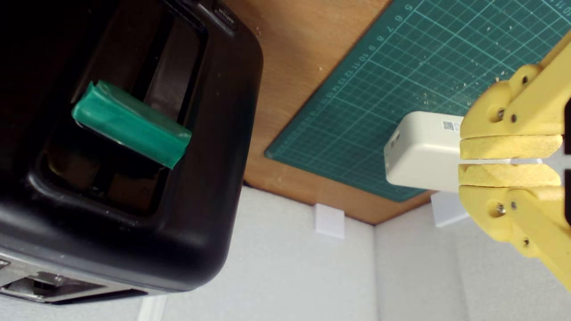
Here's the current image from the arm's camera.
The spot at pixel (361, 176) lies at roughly sixty-six centimetres from the camera.
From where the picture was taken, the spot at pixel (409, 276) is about sixty-nine centimetres away.
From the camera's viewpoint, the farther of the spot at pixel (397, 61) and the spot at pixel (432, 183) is the spot at pixel (432, 183).
